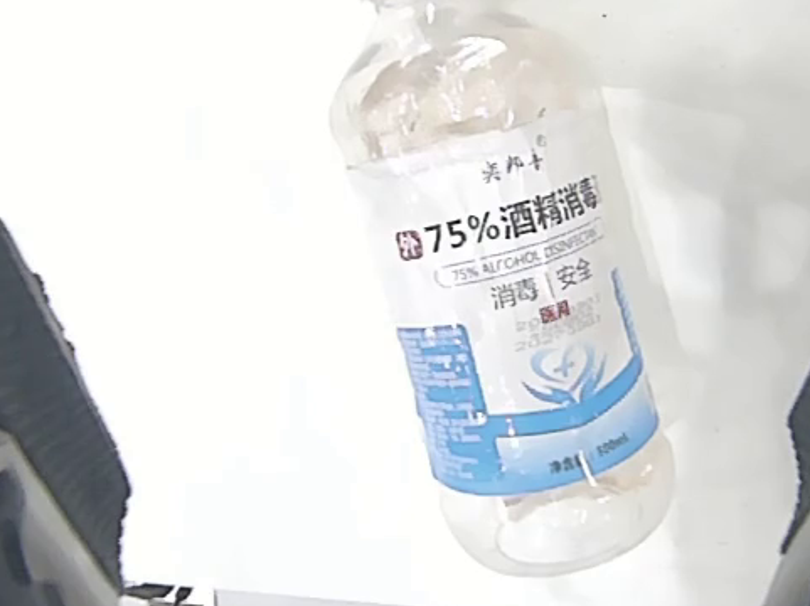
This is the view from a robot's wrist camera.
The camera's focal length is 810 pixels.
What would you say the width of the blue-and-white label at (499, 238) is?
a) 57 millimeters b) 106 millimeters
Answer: a) 57 millimeters
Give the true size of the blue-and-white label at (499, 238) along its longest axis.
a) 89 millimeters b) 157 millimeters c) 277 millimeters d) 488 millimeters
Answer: a) 89 millimeters
